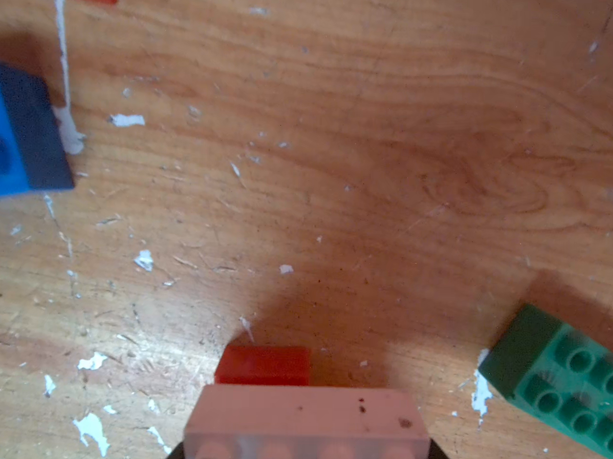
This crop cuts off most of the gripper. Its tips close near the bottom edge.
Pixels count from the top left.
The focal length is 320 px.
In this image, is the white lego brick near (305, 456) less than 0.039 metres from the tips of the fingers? yes
